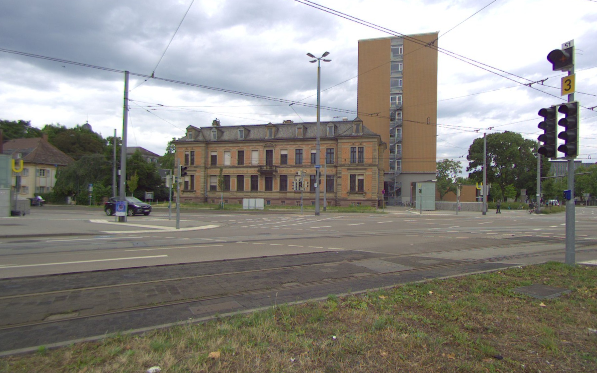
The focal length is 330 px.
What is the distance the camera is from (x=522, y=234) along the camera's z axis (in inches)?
548

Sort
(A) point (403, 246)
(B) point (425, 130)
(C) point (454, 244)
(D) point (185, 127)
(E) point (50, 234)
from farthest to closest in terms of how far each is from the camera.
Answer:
(B) point (425, 130)
(D) point (185, 127)
(E) point (50, 234)
(C) point (454, 244)
(A) point (403, 246)

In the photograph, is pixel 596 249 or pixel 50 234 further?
pixel 50 234

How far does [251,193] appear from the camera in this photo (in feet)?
185

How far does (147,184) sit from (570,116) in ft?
227

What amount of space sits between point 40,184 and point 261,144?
44.0 meters

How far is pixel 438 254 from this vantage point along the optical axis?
8.80 metres

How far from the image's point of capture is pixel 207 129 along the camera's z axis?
61.4 meters

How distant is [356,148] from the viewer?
2017 inches

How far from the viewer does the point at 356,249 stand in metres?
9.43

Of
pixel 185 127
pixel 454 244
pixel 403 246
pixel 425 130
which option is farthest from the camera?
pixel 425 130

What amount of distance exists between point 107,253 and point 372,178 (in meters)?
44.6

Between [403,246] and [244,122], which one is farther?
[244,122]

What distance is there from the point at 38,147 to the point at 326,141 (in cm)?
5650

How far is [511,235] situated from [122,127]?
21.6 metres

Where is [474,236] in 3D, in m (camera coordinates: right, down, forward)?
(7.12, 1.92, 13.10)

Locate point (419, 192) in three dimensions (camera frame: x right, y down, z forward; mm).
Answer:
(18860, 926, 50844)

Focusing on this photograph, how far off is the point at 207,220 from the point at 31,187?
59.5m

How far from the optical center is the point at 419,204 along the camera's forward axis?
2000 inches

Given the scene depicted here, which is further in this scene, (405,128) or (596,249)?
(405,128)

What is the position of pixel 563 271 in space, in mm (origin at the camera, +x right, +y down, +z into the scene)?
(5245, 1619, 6351)

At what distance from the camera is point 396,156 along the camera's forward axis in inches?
2999

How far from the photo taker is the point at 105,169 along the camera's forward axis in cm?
5954
